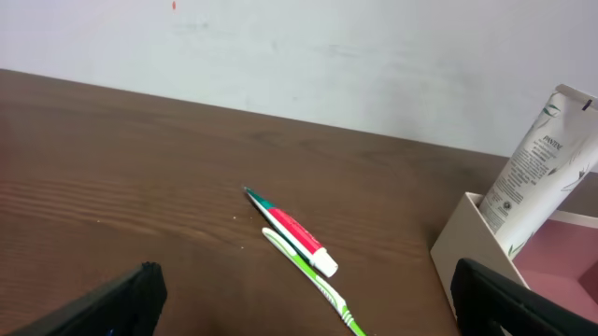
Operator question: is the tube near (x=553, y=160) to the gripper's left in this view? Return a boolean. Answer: false
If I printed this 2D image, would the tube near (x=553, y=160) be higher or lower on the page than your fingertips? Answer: higher
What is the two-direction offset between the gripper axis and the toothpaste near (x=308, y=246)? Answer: 0.008m to the right, 0.136m down
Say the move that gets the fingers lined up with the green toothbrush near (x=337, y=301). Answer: 0.034m to the right, 0.157m down
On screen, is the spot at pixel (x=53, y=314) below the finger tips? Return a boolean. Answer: true
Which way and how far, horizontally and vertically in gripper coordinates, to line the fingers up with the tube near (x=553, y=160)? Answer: 0.208m to the right, 0.030m down
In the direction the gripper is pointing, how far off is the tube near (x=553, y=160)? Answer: approximately 0.155m
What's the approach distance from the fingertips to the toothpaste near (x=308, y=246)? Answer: approximately 0.173m
